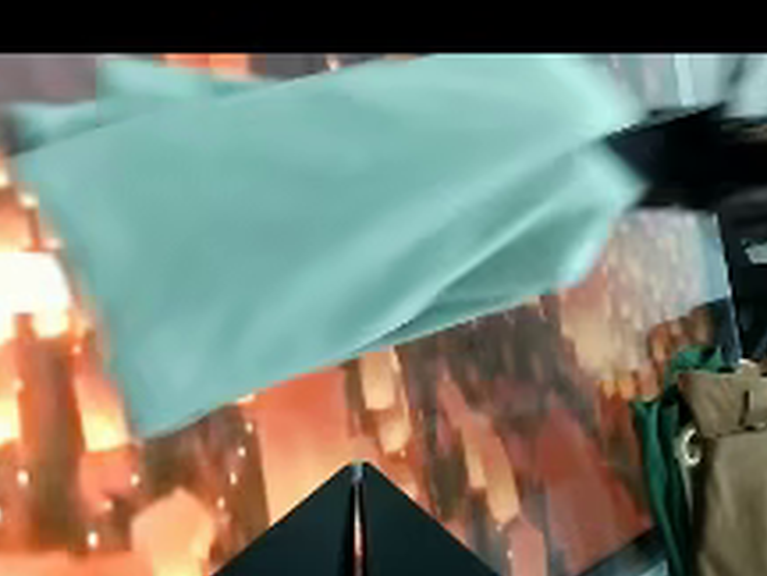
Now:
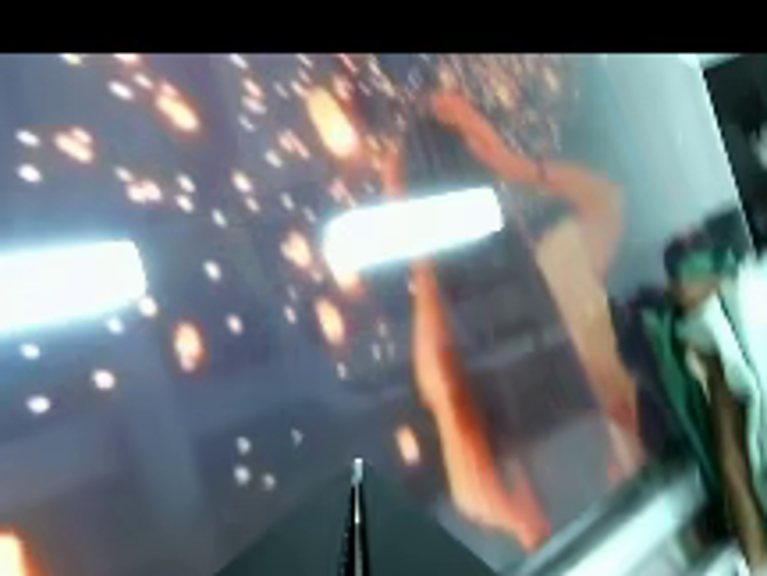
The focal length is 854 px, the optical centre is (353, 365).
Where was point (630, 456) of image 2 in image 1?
[606, 538]
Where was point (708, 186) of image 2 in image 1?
[708, 287]
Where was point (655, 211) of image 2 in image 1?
[657, 304]
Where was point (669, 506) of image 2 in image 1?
out of view
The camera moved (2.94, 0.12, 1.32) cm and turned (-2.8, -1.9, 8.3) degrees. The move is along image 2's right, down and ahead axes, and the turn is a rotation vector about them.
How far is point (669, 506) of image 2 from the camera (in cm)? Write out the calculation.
Same point in image 1: out of view, so can't triangulate
Depth ≈ 86.7 cm
